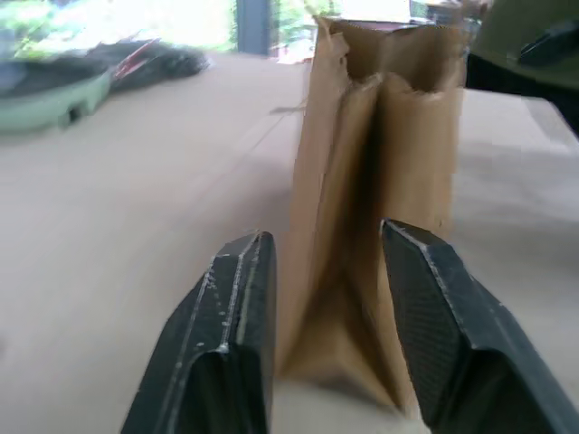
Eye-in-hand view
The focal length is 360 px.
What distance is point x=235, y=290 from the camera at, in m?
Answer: 0.066 m.
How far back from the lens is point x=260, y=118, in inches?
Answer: 17.3 in.
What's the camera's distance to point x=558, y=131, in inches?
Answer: 20.1 in.
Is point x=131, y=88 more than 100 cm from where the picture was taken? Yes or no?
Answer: No.
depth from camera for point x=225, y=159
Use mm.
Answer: 350 mm.
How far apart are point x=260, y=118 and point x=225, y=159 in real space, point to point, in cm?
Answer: 11.4 cm.
